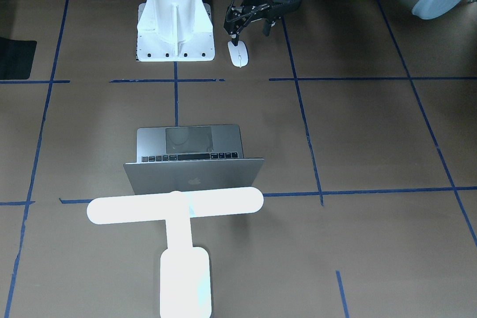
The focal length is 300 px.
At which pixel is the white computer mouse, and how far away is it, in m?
(239, 55), 1.015 m
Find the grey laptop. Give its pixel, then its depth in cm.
(175, 157), 87.1 cm
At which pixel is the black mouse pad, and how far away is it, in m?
(5, 58), 1.002 m
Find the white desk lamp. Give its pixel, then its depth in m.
(185, 284), 0.427 m
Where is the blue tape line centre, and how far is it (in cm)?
(176, 99), 96.5 cm
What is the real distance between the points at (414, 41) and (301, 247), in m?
0.907
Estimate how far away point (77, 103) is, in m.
0.949
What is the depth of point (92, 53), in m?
1.028
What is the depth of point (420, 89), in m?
1.027
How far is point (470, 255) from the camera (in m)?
0.808
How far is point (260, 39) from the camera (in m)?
1.085
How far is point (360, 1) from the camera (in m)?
1.192
